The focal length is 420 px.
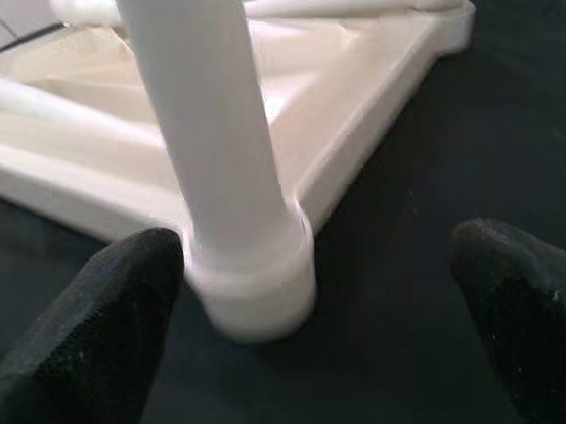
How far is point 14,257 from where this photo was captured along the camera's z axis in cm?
25.0

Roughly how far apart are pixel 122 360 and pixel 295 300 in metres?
0.101

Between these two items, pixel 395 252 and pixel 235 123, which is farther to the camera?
pixel 395 252

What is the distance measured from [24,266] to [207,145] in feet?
0.597

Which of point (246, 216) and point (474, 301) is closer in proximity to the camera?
point (474, 301)

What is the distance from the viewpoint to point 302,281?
16.1 cm

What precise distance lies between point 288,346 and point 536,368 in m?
0.113

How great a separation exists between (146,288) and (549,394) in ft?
0.228

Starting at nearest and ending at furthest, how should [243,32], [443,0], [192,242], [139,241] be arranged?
[139,241] → [243,32] → [192,242] → [443,0]

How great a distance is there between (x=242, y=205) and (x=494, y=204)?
149 mm

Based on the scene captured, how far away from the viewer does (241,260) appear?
0.496 feet

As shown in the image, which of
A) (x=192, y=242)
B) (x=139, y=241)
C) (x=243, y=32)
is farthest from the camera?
(x=192, y=242)

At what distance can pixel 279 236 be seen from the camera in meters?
0.151

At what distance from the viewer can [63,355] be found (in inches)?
2.27

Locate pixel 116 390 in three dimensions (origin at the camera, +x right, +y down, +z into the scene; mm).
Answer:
(-27, 28, 67)

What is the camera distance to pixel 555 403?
66mm

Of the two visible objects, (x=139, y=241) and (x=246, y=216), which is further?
(x=246, y=216)

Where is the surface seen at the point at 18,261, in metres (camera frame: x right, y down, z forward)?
(-0.157, 0.029, 0.247)

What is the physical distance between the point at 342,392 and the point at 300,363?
0.020 metres

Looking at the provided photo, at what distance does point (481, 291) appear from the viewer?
8.5cm

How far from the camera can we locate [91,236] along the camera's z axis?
24.8 centimetres

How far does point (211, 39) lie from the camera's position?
10.7cm

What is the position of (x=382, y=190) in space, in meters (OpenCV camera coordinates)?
(0.057, -0.012, 0.238)
